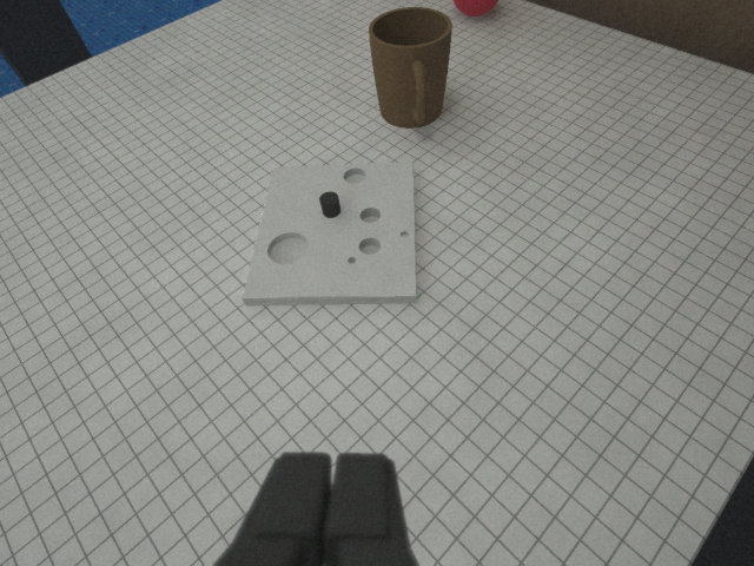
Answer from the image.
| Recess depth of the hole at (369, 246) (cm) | 1 centimeter |
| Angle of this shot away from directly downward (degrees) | 36 deg |
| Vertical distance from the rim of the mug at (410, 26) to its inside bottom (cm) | 9 centimeters |
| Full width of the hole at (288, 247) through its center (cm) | 4 centimeters |
